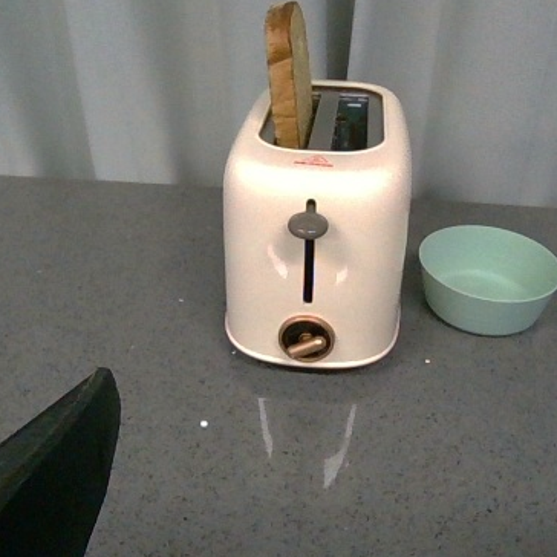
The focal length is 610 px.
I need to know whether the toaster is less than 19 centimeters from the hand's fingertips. no
